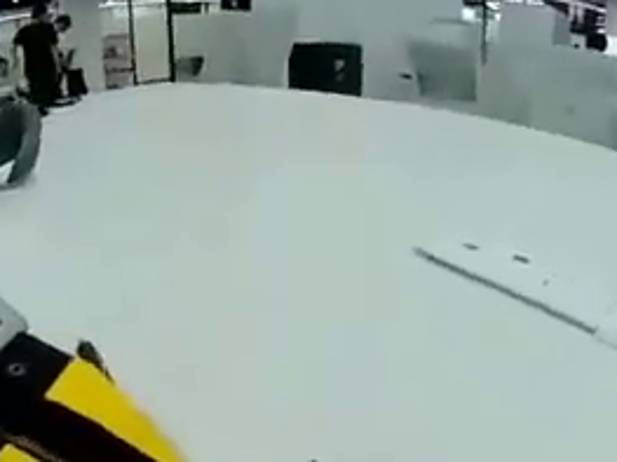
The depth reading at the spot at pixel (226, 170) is 0.523 metres.
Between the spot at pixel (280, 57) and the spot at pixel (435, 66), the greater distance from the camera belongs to the spot at pixel (280, 57).
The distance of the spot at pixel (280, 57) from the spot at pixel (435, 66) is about 1.078 metres.
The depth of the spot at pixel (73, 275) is 0.277 metres.
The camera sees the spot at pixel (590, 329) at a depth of 0.258 metres.
